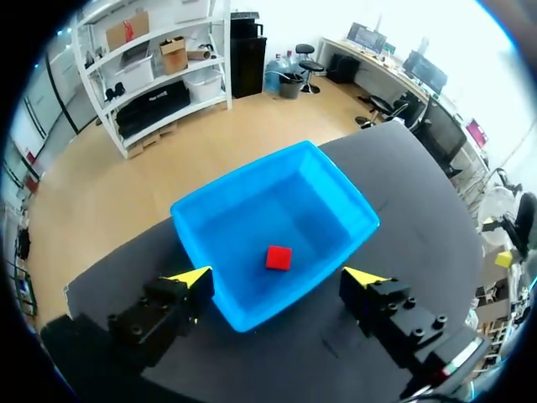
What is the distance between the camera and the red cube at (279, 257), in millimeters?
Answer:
Roughly 217 millimeters.
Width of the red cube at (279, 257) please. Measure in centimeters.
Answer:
Roughly 3 centimeters.
